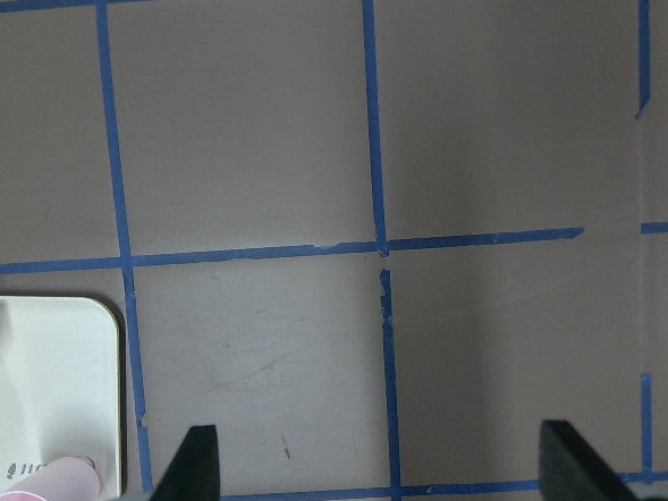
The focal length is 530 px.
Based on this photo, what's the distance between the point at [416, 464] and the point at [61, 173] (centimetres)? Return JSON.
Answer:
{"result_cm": 43.4}
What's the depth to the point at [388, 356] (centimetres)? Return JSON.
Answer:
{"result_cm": 50.0}
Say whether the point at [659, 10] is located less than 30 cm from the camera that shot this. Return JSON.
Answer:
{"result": false}
